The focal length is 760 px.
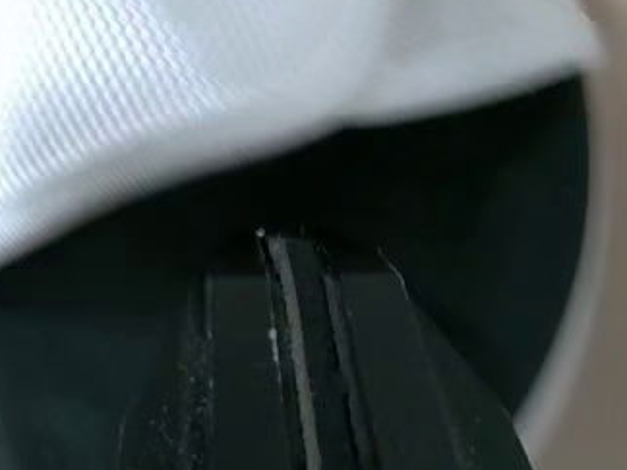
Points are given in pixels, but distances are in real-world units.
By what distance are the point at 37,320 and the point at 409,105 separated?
53 millimetres

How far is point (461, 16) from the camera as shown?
0.09 metres

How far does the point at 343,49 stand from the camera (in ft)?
0.27

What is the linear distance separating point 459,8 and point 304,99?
1.08 inches

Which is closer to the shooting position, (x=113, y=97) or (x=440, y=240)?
(x=113, y=97)

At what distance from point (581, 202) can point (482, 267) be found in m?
0.02

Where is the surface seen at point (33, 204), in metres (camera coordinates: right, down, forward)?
(-0.031, -0.003, 0.080)

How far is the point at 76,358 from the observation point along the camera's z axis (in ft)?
0.31

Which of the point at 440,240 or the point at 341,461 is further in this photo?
the point at 440,240

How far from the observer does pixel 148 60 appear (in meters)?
0.07

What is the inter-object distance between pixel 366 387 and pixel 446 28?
48mm

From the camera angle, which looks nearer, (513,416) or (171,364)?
(171,364)

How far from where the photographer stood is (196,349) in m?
0.07

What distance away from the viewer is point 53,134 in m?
0.08

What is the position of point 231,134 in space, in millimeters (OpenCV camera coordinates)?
(-9, -10, 77)

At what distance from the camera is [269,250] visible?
0.251ft

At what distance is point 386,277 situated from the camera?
2.96 inches

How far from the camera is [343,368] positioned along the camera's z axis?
0.217 ft

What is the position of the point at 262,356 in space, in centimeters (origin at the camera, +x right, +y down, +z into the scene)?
(-0.5, 1.0, 6.6)

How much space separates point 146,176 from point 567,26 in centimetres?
5.7

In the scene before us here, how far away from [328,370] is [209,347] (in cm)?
1.0
